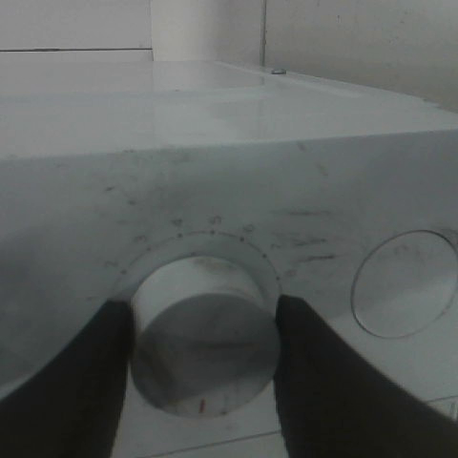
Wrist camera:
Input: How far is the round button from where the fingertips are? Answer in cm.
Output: 6.5 cm.
